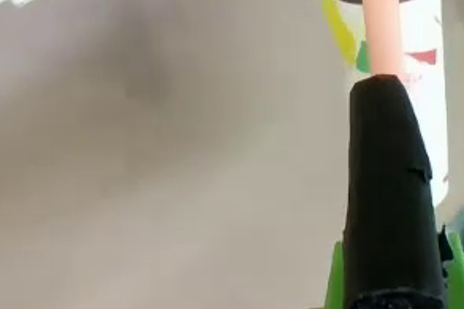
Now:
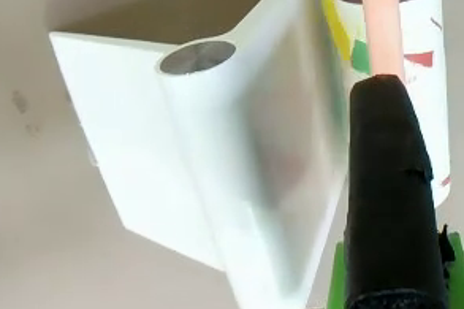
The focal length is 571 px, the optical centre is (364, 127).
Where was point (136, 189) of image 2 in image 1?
out of view
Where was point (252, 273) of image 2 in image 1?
out of view
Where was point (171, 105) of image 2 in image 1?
out of view
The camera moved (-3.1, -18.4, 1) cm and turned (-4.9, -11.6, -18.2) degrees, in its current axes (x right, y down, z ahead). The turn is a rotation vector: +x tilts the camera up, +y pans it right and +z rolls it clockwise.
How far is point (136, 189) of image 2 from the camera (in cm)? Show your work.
In image 1: out of view, so can't triangulate
Depth by eye ~ 23.5 cm
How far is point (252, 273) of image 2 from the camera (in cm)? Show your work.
In image 1: out of view, so can't triangulate
Depth by eye ~ 19.1 cm
